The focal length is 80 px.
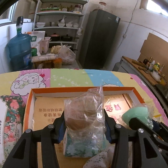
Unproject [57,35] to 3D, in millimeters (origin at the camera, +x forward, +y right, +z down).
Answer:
(1434, -568, -1074)

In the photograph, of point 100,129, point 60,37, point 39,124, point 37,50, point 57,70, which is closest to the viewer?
point 100,129

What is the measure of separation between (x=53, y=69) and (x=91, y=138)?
25.3cm

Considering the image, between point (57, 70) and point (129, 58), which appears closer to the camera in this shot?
point (57, 70)

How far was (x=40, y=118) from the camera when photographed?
0.128 metres

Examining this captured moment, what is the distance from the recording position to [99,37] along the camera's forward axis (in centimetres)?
144.3

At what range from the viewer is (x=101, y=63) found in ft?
6.392

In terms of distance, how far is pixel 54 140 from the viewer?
58 millimetres

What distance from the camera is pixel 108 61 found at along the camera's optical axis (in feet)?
6.609

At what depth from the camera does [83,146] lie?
0.272ft

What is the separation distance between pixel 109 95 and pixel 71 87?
0.368 ft

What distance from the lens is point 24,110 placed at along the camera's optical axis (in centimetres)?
10.5

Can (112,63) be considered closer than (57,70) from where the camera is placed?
No

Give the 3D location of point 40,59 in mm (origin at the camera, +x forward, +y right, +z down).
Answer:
(667, -420, -247)

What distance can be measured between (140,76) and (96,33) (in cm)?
120.7

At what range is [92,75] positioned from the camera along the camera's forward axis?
287 millimetres

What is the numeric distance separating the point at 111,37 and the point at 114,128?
1860 millimetres
